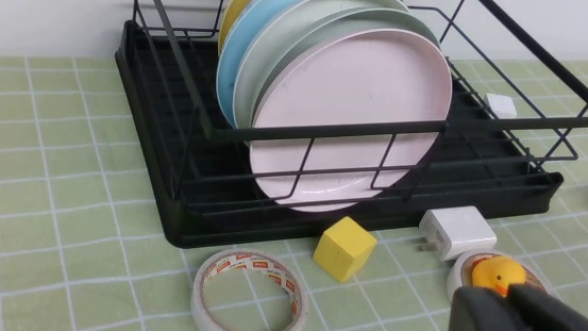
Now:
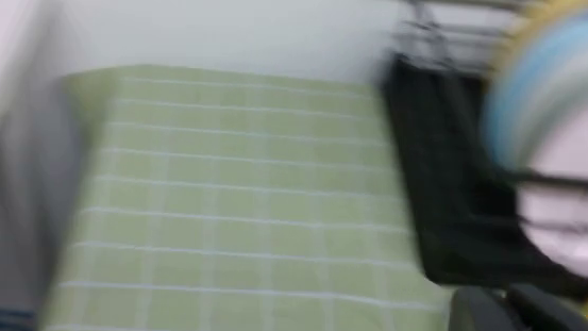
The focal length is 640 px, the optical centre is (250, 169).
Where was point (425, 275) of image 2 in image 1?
[168, 240]
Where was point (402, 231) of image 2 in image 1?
[145, 202]
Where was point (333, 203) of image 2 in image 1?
[70, 186]
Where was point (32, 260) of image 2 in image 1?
out of view
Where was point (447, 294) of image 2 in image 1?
[190, 255]
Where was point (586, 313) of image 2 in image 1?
[318, 249]
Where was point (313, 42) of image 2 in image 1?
[34, 16]
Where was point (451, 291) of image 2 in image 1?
[195, 251]
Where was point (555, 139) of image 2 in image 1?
[267, 92]
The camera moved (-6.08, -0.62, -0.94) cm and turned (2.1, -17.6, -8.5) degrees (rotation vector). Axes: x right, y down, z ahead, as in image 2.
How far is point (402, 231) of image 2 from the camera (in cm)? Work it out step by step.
In image 1: (145, 202)
Lens distortion: small
With the camera's turn undone = (145, 202) rotated by (-2.1, 17.6, 8.5) degrees = (337, 224)
Parallax in x = 337 - 402 = -65 px
Pixels from centre = 337 - 250 = 87 px
Depth = (focal length × move right - pixels from centre × move ahead) / parallax = (640 × (-6.08) - 87 × (-0.94)) / (-65) = (-3891.2 - (-81.78)) / (-65) = -3809.42 / (-65) = 58.6 cm
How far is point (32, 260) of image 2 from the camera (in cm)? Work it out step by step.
In image 1: out of view, so can't triangulate
Depth ≈ 103.0 cm
